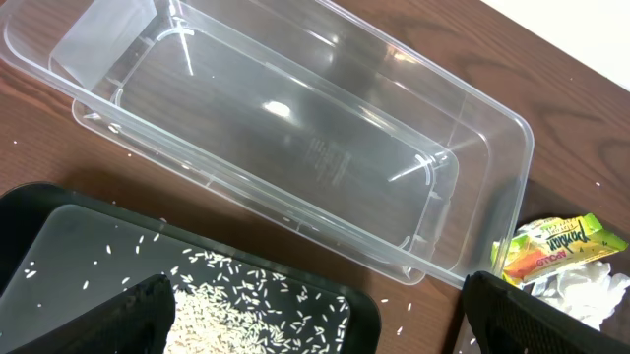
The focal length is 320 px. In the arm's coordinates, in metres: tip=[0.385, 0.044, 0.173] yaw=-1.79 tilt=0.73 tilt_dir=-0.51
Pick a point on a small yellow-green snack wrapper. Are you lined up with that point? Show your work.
Small yellow-green snack wrapper: at (556, 244)
Spot straight below the gripper: (261, 268)
Gap right in the picture ~ 0.292 m
Gap up in the picture ~ 0.024 m
Picture right, in the arm's axes = (cos(yaw), sin(yaw)) = (cos(-1.79), sin(-1.79)) = (-0.217, -0.976)
Picture up, in the arm's axes = (-sin(yaw), cos(yaw)) = (0.976, -0.217)
Move = gap right * picture right + gap up * picture up = 0.292 * (-0.217, -0.976) + 0.024 * (0.976, -0.217) = (-0.040, -0.290) m
New position = tip + move = (0.385, 0.044) + (-0.040, -0.290) = (0.345, -0.246) m
Length of the move = sqrt((-0.040)**2 + (-0.290)**2) = 0.293 m
Lined up (within 0.02 m)? 0.293 >= 0.02, so no
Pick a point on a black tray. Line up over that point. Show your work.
Black tray: at (30, 203)
Spot straight below the gripper: (261, 268)
Gap right in the picture ~ -0.161 m
Gap up in the picture ~ 0.044 m
Picture right, in the arm's axes = (cos(yaw), sin(yaw)) = (cos(-1.79), sin(-1.79)) = (-0.217, -0.976)
Picture up, in the arm's axes = (-sin(yaw), cos(yaw)) = (0.976, -0.217)
Move = gap right * picture right + gap up * picture up = -0.161 * (-0.217, -0.976) + 0.044 * (0.976, -0.217) = (0.078, 0.148) m
New position = tip + move = (0.385, 0.044) + (0.078, 0.148) = (0.463, 0.192) m
Length of the move = sqrt(0.078**2 + 0.148**2) = 0.167 m
Lined up before moving (within 0.02 m)? 0.167 >= 0.02, so no
